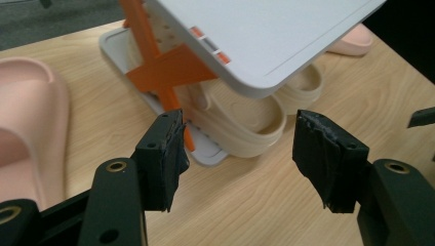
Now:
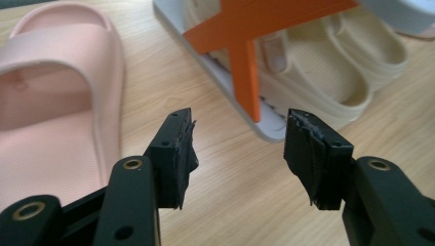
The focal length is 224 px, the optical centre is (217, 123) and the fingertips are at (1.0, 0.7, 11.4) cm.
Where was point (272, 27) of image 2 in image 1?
[189, 79]
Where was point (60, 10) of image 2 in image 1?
[3, 66]
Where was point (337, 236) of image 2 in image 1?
out of view
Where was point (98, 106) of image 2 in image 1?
[36, 155]
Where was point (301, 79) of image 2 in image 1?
[221, 114]
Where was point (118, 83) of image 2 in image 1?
[62, 127]
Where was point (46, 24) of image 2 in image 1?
out of view
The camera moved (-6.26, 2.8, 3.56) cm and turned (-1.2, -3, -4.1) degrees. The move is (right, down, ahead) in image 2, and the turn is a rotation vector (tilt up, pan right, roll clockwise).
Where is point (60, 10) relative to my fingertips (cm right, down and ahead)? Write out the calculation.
In image 1: (3, 66)
Lens distortion: small
Corrected for the turn = (3, 66) rotated by (1.2, 3, 4.1) degrees = (28, 50)
Shift in y = 50 − 10 = 40 px
Pixels from centre = 50 − 123 = -73 px
Depth = (focal length × move down − pixels from centre × move ahead) / shift = (224 × 2.8 − (-73) × 3.56) / 40 = (627.2 − (-259.88)) / 40 = 887.08 / 40 = 22.2 cm
Right of the camera ≈ -15.8 cm
Down from the camera ≈ -11.3 cm
Offset = (right, down, depth) − fingertips = (-15.8, -11.3, 22.2) − (1.0, 0.7, 11.4) = (-16.8, -12.0, 10.8) cm
Is that point where the fingertips would close? no
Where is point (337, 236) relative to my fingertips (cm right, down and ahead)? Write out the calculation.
In image 1: out of view, so can't triangulate
Depth ≈ 22.1 cm
Right of the camera ≈ 11.9 cm
Down from the camera ≈ 11.3 cm
Offset = (right, down, depth) − fingertips = (11.9, 11.3, 22.1) − (1.0, 0.7, 11.4) = (10.9, 10.6, 10.7) cm
Is that point where the fingertips would close? no
